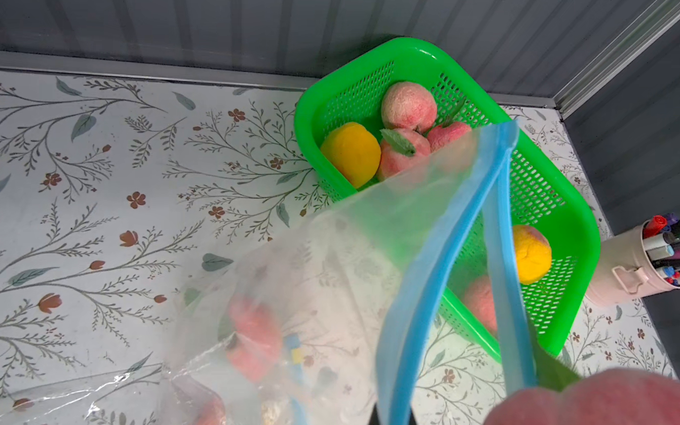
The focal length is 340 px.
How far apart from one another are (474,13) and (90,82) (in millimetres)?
476

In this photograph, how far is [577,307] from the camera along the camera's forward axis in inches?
13.62

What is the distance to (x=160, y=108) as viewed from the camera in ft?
1.43

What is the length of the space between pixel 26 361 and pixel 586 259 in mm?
566

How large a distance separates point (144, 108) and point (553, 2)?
1.843ft

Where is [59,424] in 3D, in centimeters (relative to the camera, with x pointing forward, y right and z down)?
(30.5, -21.7, 15.8)

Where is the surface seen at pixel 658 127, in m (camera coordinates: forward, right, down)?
(0.518, 0.560, -0.140)

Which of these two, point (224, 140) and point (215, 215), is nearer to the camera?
point (215, 215)

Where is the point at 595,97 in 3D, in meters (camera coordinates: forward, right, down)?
(0.624, 0.521, -0.221)

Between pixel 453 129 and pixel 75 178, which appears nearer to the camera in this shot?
pixel 75 178

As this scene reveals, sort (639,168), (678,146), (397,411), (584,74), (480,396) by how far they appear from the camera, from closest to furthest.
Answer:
(397,411) < (480,396) < (678,146) < (639,168) < (584,74)

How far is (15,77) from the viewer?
0.41 metres

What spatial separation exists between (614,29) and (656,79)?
0.11 m

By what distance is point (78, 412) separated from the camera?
0.31 m

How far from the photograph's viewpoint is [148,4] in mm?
399

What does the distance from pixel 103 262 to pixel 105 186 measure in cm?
7.5

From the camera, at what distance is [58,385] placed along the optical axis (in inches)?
12.40

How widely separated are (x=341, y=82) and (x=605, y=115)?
570 millimetres

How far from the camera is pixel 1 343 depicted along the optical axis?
1.050 ft

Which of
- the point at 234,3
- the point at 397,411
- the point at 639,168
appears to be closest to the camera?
the point at 397,411

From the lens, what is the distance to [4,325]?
0.33 metres

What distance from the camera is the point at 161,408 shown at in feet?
1.03

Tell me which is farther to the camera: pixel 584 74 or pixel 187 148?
pixel 584 74
